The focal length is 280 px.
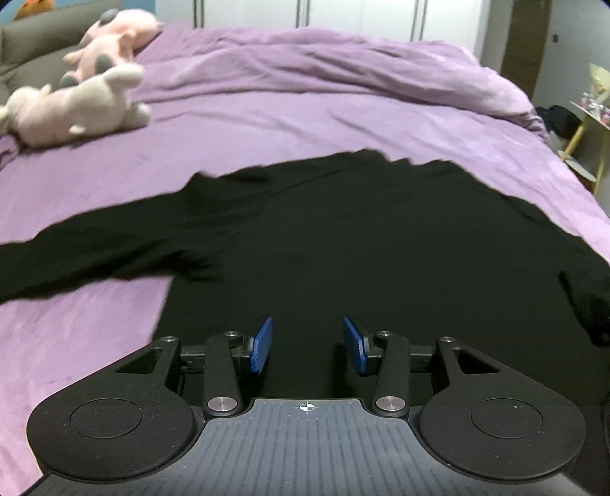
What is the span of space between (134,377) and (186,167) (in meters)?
0.34

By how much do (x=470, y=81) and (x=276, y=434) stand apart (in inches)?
37.36

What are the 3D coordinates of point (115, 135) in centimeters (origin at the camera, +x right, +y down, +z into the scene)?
(-39.6, -24.6, 45.5)

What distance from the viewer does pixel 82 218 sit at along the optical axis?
0.24 m

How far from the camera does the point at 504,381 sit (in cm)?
6.0

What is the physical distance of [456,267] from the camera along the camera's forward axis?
0.23m

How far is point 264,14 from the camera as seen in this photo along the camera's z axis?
1490 mm

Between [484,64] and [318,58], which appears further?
[484,64]

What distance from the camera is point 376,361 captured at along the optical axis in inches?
3.85

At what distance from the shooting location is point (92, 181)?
327 millimetres

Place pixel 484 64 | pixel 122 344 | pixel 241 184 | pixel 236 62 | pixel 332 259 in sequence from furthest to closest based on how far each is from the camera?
pixel 484 64, pixel 236 62, pixel 241 184, pixel 332 259, pixel 122 344

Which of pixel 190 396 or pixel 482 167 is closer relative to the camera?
pixel 190 396

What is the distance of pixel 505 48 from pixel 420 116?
12.888ft

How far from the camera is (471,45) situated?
141.9cm

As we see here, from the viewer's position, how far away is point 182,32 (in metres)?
0.83

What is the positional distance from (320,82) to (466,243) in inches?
23.60

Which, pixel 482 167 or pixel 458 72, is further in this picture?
pixel 458 72

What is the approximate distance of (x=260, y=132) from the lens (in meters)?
0.44

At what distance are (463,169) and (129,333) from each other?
0.43m

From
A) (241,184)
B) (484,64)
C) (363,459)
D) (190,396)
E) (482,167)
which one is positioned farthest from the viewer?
(484,64)

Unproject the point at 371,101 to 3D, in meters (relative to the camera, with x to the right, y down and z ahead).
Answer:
(0.155, -0.370, 0.609)

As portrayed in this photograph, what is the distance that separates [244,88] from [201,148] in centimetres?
34.7

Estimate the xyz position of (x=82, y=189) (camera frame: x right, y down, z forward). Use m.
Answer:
(-0.326, -0.095, 0.312)
